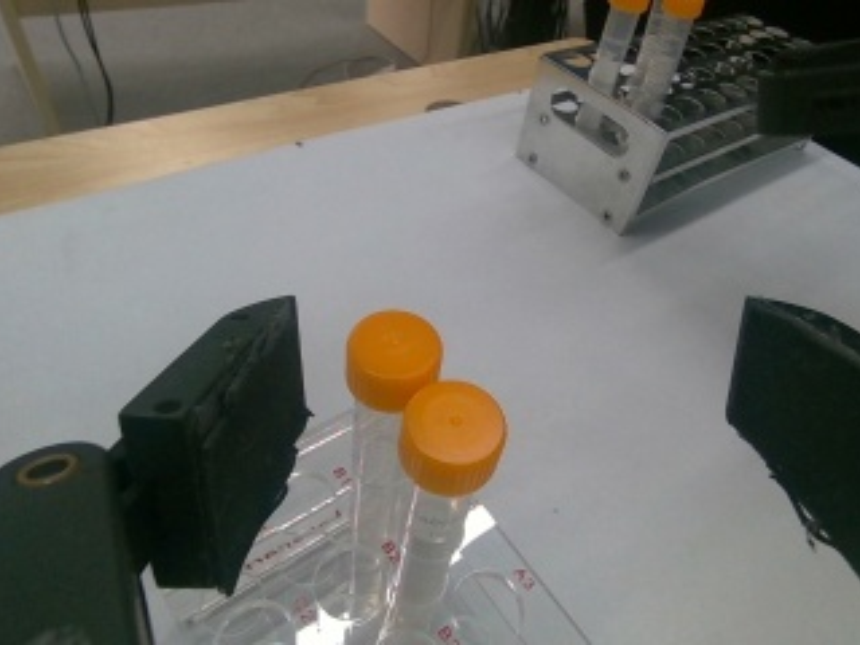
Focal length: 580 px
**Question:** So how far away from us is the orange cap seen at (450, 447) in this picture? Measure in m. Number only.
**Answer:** 0.109

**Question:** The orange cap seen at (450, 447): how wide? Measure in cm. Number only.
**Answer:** 2.0

